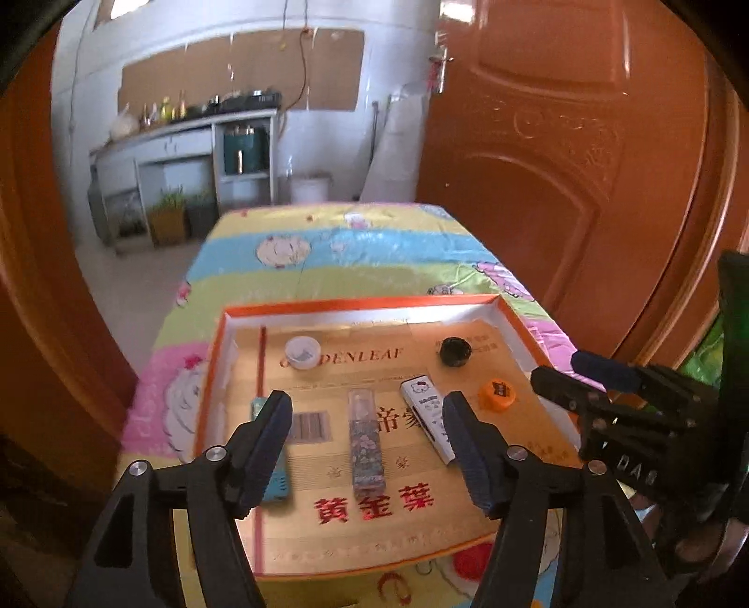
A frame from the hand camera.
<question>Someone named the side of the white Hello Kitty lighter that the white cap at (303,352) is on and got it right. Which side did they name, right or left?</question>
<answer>left</answer>
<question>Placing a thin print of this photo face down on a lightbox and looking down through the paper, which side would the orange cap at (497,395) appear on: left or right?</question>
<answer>left</answer>
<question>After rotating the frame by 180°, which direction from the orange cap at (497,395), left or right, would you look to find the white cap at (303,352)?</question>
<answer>right</answer>
